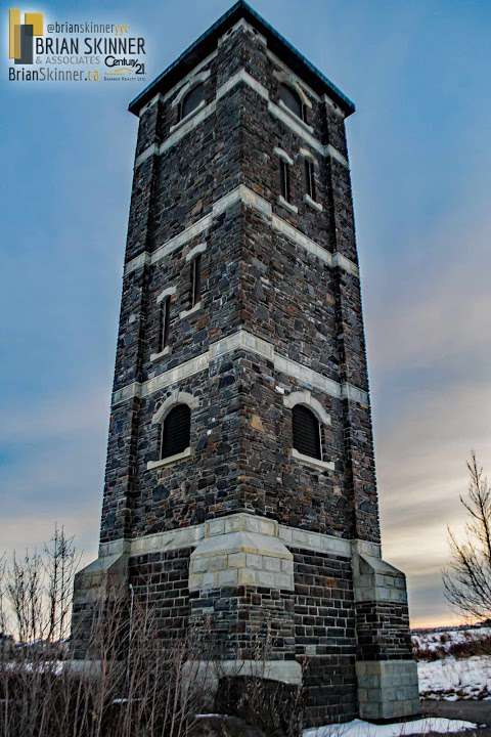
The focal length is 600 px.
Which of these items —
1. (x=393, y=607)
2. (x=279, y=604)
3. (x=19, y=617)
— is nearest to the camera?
(x=19, y=617)

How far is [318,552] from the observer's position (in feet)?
41.4

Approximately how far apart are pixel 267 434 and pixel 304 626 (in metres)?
3.79

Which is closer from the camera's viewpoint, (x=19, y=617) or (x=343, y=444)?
(x=19, y=617)

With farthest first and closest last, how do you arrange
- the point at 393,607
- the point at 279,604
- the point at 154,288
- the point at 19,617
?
the point at 154,288 > the point at 393,607 > the point at 279,604 > the point at 19,617

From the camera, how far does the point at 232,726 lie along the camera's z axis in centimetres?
708

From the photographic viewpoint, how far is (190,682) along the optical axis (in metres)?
7.15

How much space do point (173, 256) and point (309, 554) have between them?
846cm

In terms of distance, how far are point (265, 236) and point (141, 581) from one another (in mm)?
8366

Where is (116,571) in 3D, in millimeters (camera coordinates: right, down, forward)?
(-2835, 4449, 13109)

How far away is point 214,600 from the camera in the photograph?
34.7 ft

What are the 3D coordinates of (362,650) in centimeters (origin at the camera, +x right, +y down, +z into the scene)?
(245, 590, 1252)

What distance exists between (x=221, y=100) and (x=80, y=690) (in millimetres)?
14737

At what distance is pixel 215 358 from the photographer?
1295cm

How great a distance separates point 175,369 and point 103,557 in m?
4.66

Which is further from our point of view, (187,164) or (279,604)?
(187,164)

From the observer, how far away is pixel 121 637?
12023mm

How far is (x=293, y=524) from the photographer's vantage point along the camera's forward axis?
1234cm

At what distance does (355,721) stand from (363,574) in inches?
110

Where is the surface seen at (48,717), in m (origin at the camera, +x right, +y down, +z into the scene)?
(-1.93, 3.42, 5.87)

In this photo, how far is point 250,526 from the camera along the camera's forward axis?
11062mm

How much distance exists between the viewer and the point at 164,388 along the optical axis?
14.4m
